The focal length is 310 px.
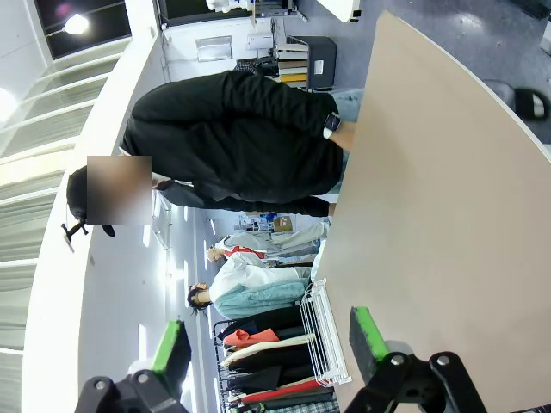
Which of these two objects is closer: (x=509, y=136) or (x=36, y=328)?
(x=509, y=136)

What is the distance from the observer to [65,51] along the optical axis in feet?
12.446

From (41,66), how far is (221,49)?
2.946m

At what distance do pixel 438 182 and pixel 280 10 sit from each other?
3.513 metres

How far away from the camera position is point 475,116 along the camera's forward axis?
31.3cm

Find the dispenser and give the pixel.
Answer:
(325, 335)

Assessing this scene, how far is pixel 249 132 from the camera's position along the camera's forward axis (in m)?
0.884

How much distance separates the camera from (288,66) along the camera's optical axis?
263.8 cm

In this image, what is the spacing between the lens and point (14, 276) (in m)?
2.018

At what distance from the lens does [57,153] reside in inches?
109.56

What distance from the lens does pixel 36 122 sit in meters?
3.011

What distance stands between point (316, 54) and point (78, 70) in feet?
11.971

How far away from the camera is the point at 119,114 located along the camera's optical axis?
109.30 inches

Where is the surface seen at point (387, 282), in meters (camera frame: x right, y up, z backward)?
(0.250, -0.156, -0.655)

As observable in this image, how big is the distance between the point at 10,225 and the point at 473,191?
3.471m

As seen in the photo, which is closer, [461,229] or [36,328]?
[461,229]

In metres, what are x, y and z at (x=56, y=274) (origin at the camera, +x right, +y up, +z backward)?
(-1.565, -0.444, -1.803)

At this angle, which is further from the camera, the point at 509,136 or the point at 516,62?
the point at 516,62
